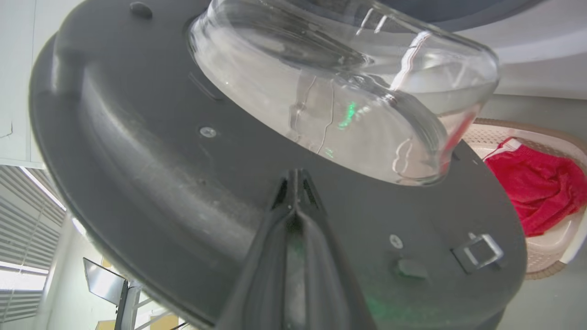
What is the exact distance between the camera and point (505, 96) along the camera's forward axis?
41.9cm

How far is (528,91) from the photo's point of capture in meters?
0.365

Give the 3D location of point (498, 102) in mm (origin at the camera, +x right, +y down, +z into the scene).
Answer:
(412, -121, 432)

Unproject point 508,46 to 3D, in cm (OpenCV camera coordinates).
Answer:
(28.0, -15.1, 27.5)

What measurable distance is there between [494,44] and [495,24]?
4.6 cm

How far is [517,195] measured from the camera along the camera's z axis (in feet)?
1.290

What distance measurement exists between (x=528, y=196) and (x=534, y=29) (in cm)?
30.5

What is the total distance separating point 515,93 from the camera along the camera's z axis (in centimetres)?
39.1

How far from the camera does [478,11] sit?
241mm

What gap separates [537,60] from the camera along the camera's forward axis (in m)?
0.262

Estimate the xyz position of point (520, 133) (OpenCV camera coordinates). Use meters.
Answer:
(0.376, -0.050, 0.354)

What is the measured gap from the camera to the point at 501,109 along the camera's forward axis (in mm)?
427

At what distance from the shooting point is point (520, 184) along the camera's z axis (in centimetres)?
39.4

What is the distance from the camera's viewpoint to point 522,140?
37.2 cm
